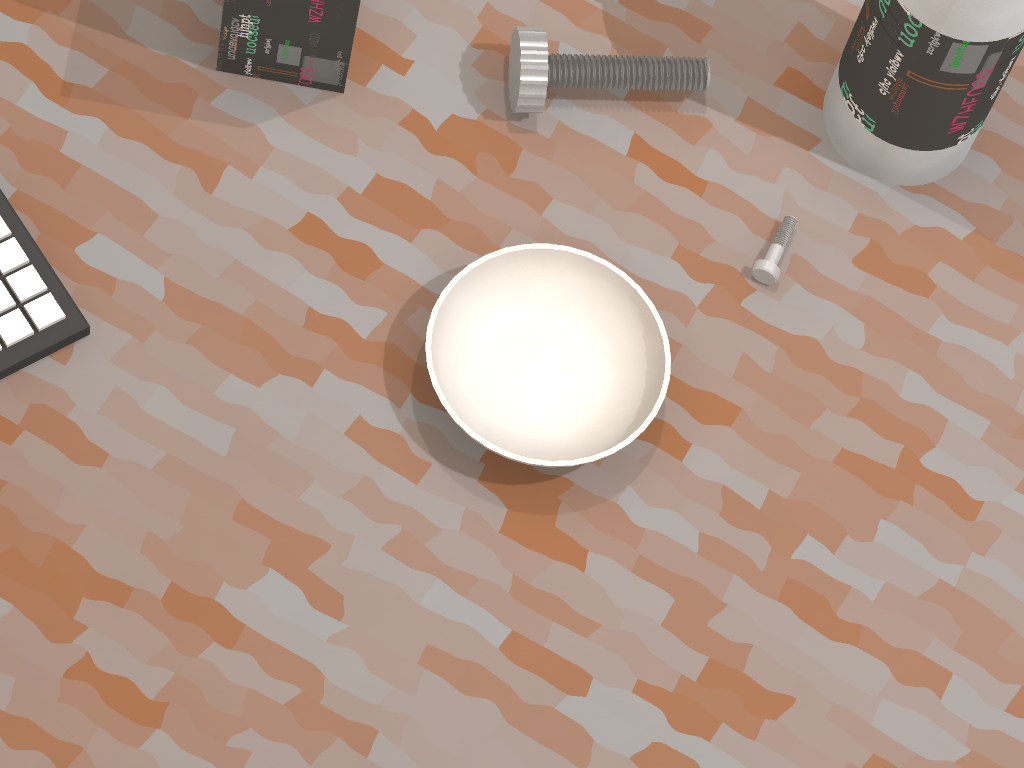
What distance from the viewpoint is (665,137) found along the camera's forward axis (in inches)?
74.29

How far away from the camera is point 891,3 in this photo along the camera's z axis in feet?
5.812

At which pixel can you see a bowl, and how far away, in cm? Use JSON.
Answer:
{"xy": [548, 355], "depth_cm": 181.3}

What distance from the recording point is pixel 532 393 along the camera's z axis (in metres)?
1.801

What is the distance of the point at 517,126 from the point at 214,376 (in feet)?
0.763

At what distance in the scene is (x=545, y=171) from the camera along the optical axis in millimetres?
1867

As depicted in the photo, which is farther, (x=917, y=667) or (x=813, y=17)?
(x=813, y=17)

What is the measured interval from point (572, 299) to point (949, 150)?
0.231m

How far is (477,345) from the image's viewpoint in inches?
71.18

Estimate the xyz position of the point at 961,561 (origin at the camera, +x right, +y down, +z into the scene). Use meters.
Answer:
(0.240, 0.095, 1.797)

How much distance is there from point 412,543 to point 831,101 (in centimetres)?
36.0

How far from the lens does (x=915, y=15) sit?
5.764ft

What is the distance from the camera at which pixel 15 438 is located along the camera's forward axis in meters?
1.753

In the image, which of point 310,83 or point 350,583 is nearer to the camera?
point 350,583

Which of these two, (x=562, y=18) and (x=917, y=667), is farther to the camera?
(x=562, y=18)

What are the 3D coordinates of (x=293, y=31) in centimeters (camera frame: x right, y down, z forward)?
(-11.8, -19.1, 181.9)

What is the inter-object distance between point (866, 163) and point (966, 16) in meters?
0.167

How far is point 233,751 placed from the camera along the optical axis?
1695mm
